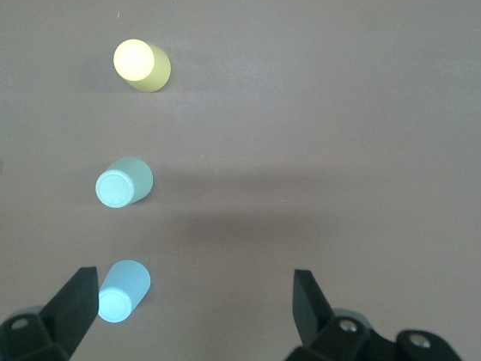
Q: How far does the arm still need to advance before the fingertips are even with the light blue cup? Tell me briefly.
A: 31.2 cm in the pointing direction.
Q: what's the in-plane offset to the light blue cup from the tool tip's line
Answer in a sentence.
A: The move is 13.4 cm to the left and 17.9 cm down.
